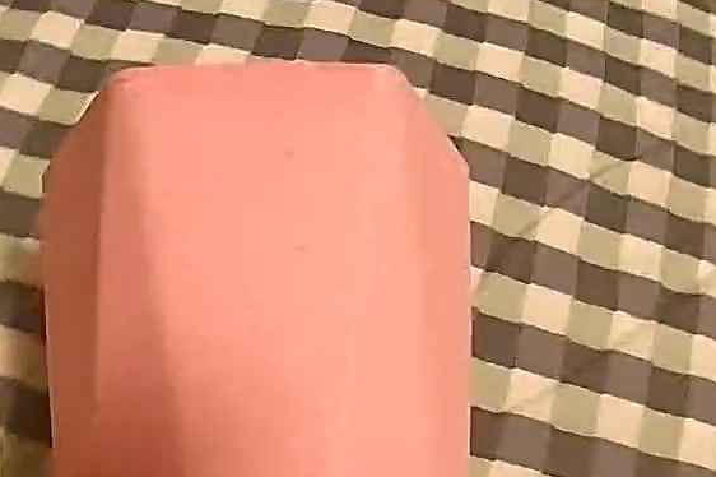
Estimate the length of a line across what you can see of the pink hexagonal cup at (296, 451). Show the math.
True size ≈ 5.3 cm
Edges: (56, 458), (467, 447)
Apparent size = √((467 − 56)² + (458 − 447)²) = 411 px
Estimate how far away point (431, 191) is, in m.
0.101
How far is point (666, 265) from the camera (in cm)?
15.3
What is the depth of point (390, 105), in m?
0.095
